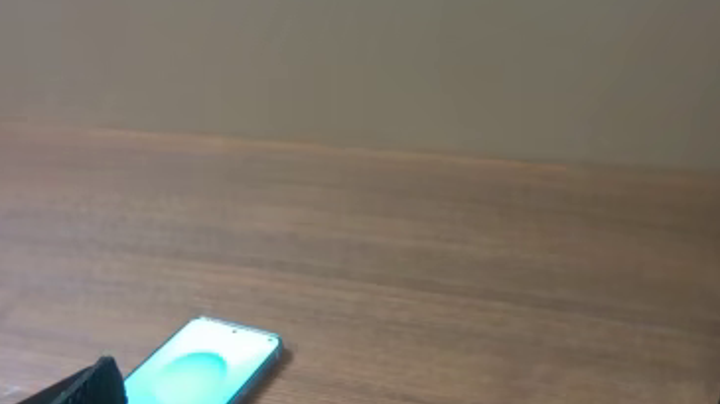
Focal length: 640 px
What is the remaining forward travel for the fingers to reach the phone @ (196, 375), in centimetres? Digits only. 20.2
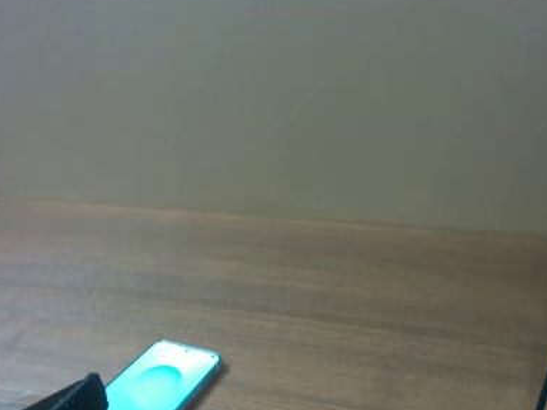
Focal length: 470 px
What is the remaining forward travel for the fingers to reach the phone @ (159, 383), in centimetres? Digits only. 20.3
